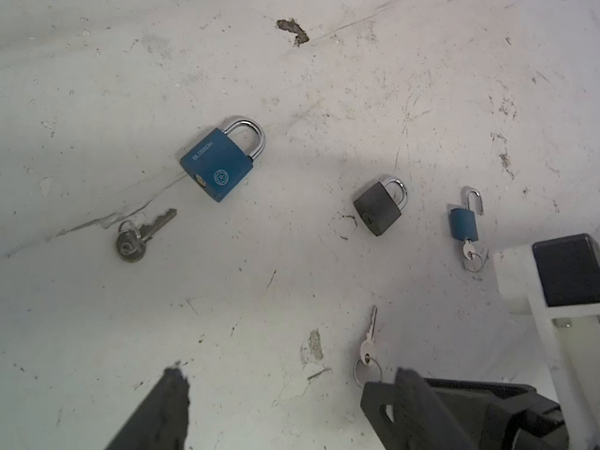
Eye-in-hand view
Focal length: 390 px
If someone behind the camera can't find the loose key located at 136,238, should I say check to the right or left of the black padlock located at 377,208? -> Left
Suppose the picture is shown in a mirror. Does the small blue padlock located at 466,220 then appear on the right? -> No
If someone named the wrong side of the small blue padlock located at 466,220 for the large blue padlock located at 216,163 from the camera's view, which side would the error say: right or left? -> Right
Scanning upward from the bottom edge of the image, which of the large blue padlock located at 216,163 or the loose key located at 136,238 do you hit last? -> The large blue padlock
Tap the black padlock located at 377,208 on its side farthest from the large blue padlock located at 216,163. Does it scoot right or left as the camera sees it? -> Left
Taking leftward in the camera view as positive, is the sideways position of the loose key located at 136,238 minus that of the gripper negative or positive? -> Positive
